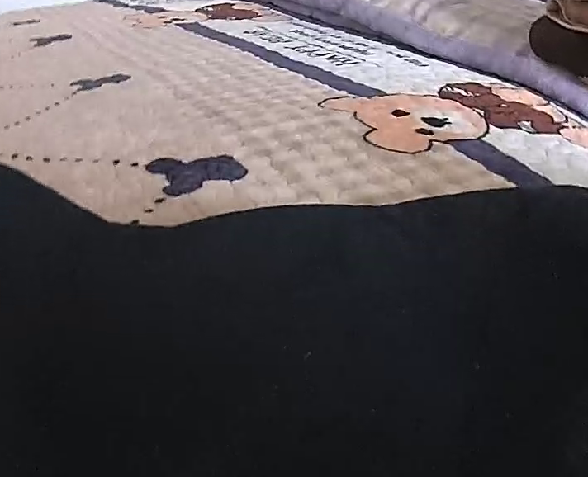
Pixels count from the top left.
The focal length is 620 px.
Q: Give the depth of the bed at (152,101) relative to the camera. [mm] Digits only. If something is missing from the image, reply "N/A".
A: 515
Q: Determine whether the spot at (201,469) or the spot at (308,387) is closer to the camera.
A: spot at (201,469)
